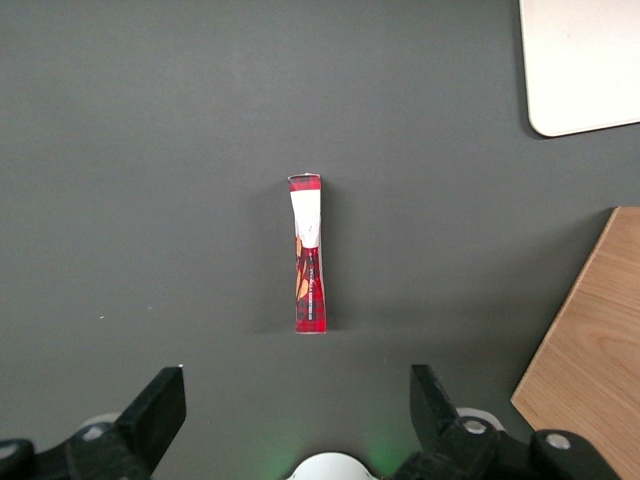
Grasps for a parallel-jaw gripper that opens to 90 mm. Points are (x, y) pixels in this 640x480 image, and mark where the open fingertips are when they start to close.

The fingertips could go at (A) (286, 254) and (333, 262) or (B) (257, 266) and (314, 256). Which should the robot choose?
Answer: A

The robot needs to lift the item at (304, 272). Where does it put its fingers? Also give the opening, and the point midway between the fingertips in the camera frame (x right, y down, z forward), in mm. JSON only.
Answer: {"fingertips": [[290, 255], [329, 253]], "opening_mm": 53, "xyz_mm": [-18, 13, 526]}

